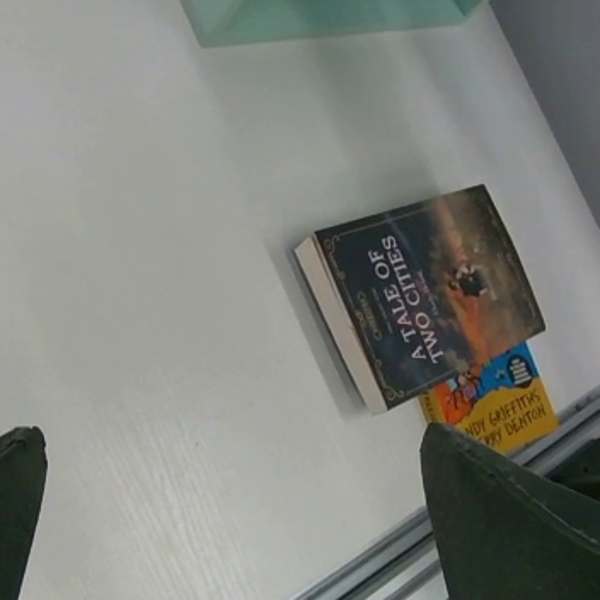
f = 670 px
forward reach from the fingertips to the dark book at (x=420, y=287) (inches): 12.3
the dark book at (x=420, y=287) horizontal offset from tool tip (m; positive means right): +0.153
